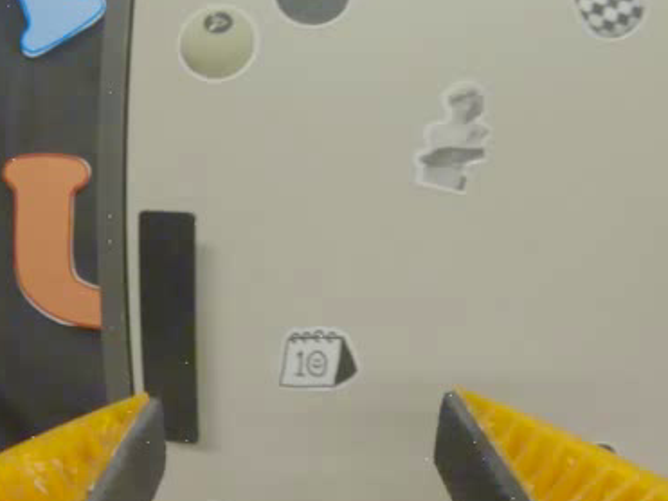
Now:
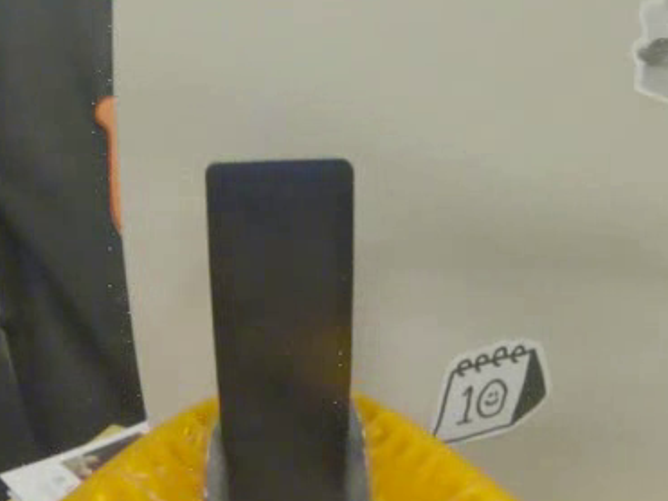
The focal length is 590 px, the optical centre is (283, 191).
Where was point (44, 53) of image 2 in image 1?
out of view
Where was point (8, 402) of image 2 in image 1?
out of view
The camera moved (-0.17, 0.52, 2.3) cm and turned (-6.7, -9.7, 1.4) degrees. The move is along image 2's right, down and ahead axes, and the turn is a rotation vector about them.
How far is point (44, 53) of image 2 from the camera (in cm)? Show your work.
Same point in image 1: out of view, so can't triangulate
Depth: about 91.7 cm
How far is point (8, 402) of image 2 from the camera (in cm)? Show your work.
Same point in image 1: out of view, so can't triangulate
Depth: about 96.9 cm
